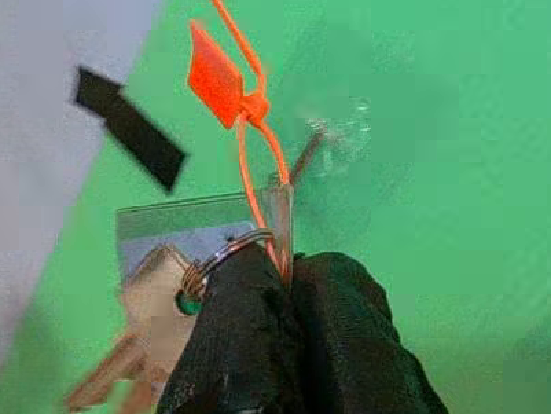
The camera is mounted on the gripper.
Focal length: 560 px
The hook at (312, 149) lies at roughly 16.6 cm from the camera.
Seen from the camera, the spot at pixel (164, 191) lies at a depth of 20.4 cm.
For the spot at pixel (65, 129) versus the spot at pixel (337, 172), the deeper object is the spot at pixel (65, 129).
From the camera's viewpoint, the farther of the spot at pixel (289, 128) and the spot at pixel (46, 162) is the spot at pixel (46, 162).
